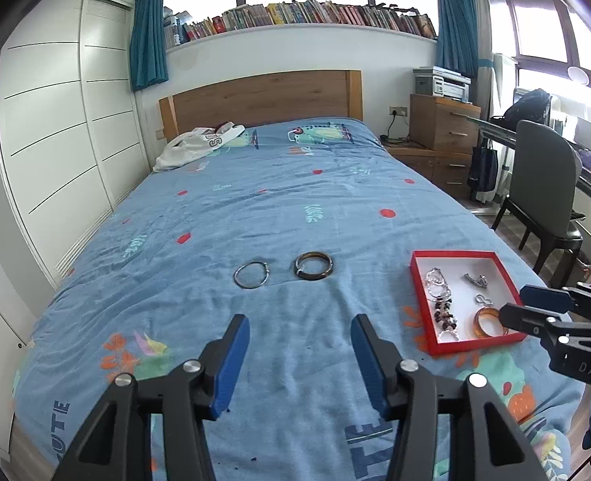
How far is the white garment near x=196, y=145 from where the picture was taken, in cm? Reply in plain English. In this image, the depth of the white garment near x=196, y=145 is roughly 134.8 cm.
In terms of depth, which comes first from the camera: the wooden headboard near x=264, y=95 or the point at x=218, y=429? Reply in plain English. Of the wooden headboard near x=264, y=95 and the point at x=218, y=429, the lower depth value goes to the point at x=218, y=429.
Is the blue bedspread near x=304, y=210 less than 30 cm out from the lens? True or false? false
